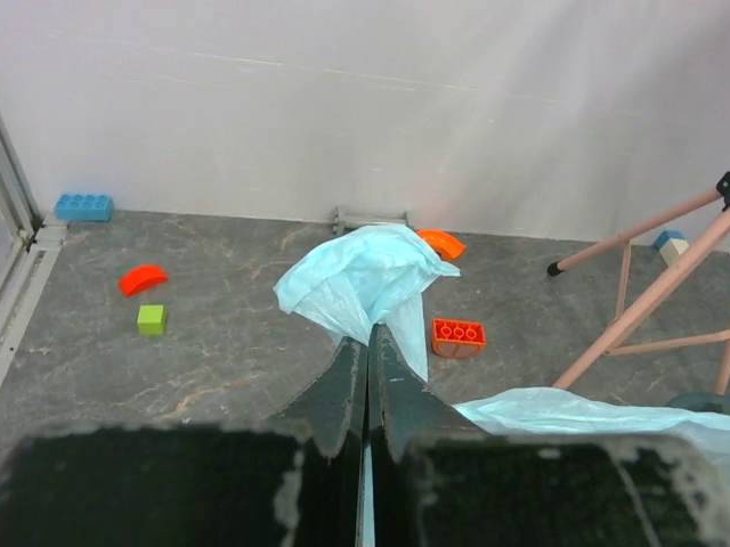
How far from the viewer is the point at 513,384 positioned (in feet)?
2.000

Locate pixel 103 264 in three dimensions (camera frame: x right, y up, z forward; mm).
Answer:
(-328, 11, 625)

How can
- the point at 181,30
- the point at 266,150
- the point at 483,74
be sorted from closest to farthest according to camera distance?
the point at 181,30 < the point at 483,74 < the point at 266,150

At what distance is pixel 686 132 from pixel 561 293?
29.0 centimetres

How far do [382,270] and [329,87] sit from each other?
1.664 feet

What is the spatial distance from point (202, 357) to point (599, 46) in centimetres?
59.8

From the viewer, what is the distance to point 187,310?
600 millimetres

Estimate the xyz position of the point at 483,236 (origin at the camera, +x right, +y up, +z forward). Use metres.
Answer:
(0.191, 0.060, 0.794)

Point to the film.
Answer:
[371, 279]

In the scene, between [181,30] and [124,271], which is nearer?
[181,30]

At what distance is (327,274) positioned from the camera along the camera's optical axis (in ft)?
0.433

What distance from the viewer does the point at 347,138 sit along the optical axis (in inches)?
25.66

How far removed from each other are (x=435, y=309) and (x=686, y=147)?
45.0 centimetres

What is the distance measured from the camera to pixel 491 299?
0.701 meters

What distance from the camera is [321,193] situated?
71.3 cm

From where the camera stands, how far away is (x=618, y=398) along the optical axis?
2.045 feet

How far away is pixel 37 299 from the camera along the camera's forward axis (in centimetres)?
57.6

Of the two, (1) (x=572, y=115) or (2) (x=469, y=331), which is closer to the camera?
(2) (x=469, y=331)
